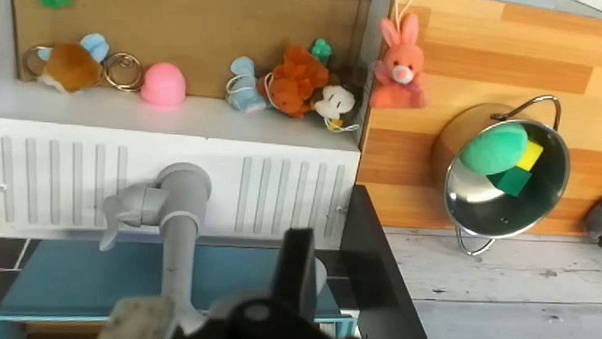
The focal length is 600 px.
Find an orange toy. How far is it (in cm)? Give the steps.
Location: (297, 77)
Opposite edges: (274, 107), (315, 57)
Apparent size = √((315 - 274)² + (107 - 57)²) = 65 px
Actual size ≈ 6.3 cm
Depth = focal length · actual size / apparent size = 600 · 6.3 / 65 = 58.2 cm
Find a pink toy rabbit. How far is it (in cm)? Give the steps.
Location: (399, 94)
Opposite edges: (379, 61), (423, 61)
Apparent size = 423 - 379 = 44 px
Actual size ≈ 4.1 cm
Depth = focal length · actual size / apparent size = 600 · 4.1 / 44 = 55.9 cm
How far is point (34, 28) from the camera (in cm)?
55.0
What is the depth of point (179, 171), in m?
0.543
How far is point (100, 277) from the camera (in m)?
0.472
